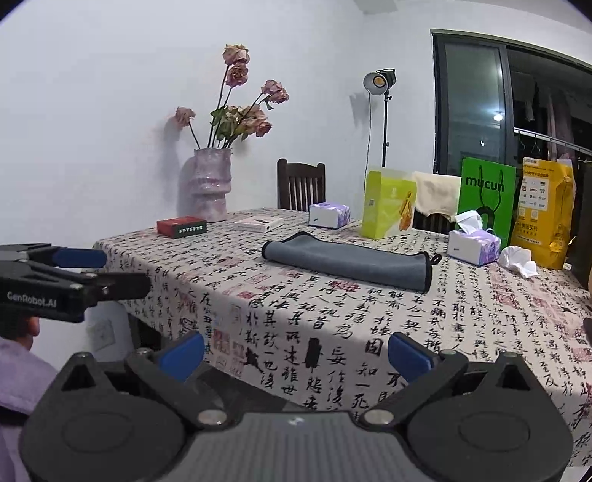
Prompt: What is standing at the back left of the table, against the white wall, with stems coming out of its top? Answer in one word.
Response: Vase

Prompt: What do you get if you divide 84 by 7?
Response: 12

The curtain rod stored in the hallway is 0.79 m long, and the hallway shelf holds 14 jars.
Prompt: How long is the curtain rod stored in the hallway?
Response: 0.79 m

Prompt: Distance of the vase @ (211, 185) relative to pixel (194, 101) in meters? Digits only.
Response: 0.336

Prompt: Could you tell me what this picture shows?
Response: A gripper reaches toward a table with a patterned cloth, on which there are flowers, tissue packs, bags and a long grey item, in a white-walled room.

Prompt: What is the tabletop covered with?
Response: A cloth printed with written characters

